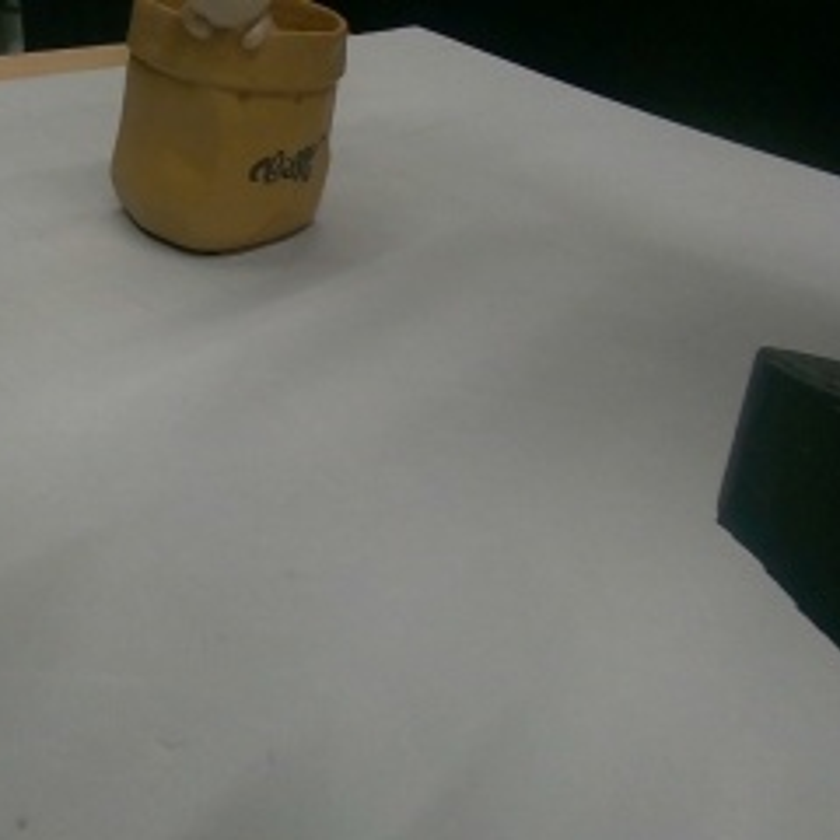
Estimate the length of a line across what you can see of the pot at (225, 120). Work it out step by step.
Real span ~ 7.5 cm
Opposite edges: (125, 111), (330, 136)
Apparent span = sqrt((330 - 125)**2 + (136 - 111)**2) = 207 px
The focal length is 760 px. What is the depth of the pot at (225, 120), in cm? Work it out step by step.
Distance = focal length * real span / apparent span = 760 * 7.5 / 207 = 27.5 cm
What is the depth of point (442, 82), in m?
0.527
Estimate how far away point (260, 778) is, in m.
0.138
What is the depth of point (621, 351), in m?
0.278
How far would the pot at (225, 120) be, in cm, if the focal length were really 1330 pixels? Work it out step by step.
Distance = focal length * real span / apparent span = 1330 * 7.5 / 207 = 48.2 cm
